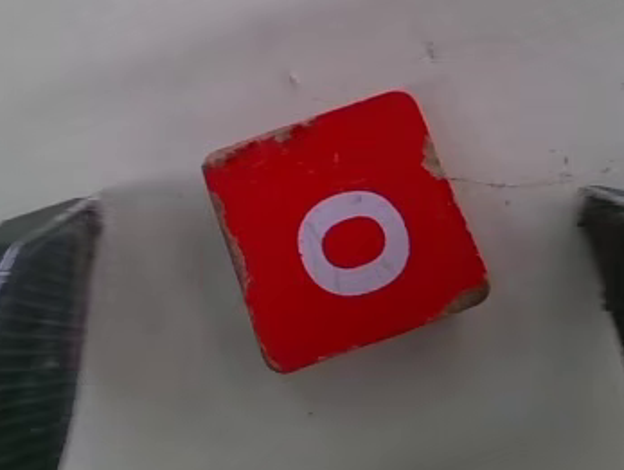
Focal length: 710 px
please estimate depth for the spot at pixel x=461, y=222
(Unit: metres)
0.093 metres
From where this photo was taken, how far away is the spot at pixel x=445, y=424 in metres?
0.097 metres
distance from camera to the spot at pixel x=475, y=184 in metres?
0.105 metres
Give the 3D distance separating the spot at pixel x=342, y=380 and the spot at pixel x=475, y=184. (Unit: metres)
0.034 metres
Let me know the depth of the spot at pixel x=54, y=63. (Unit: metres)
0.107 metres
how far apart the spot at pixel x=285, y=330 and the spot at pixel x=445, y=424
(Unit: metres)
0.026 metres
